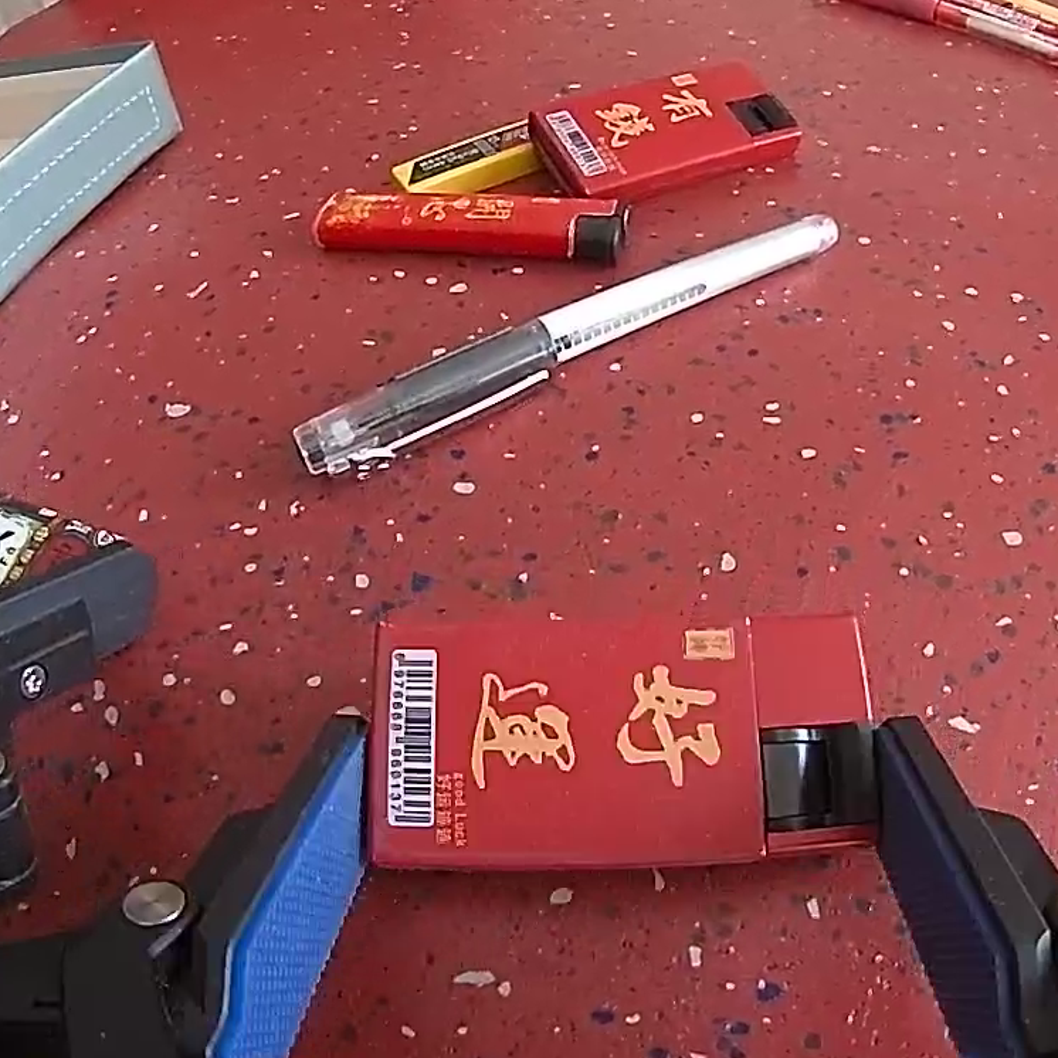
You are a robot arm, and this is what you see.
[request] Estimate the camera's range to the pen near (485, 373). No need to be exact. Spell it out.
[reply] One hundred sixty-five millimetres
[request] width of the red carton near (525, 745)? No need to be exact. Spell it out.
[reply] Thirty-two millimetres
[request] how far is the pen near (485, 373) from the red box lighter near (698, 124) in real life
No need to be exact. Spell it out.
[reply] One hundred three millimetres
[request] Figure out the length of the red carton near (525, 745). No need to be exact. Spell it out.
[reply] Sixty-five millimetres
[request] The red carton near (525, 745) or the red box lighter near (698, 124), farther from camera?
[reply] The red box lighter
